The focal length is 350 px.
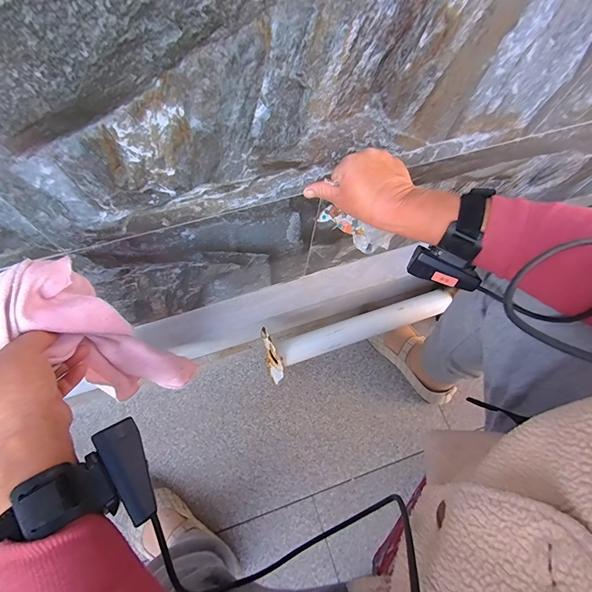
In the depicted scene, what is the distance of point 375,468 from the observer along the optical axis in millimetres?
702

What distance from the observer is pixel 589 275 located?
285mm

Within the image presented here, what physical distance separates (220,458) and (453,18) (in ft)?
2.37

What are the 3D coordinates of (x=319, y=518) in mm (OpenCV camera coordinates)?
(43, 413, 665)

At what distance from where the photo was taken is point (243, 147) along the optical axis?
1.076ft

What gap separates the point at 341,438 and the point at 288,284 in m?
0.33

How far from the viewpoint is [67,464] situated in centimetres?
23.0

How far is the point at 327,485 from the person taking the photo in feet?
2.25

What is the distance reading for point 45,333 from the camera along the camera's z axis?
292 mm

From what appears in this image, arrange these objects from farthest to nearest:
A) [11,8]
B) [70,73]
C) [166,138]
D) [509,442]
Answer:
1. [166,138]
2. [509,442]
3. [70,73]
4. [11,8]

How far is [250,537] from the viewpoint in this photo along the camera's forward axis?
648mm

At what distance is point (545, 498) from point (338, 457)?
0.54 m

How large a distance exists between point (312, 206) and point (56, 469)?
376 mm

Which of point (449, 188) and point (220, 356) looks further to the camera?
point (220, 356)

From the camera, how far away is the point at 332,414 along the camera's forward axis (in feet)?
2.39

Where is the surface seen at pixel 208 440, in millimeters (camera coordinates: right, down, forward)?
(-173, 283, 696)

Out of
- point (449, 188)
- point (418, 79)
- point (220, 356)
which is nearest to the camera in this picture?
point (418, 79)

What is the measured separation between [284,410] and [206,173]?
522 mm

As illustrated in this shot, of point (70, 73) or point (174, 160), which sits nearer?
point (70, 73)

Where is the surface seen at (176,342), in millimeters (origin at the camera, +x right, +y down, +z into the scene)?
(-224, 87, 659)

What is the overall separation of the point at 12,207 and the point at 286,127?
0.25 meters

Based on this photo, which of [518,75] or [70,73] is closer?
[70,73]

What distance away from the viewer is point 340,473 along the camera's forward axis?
2.279 feet
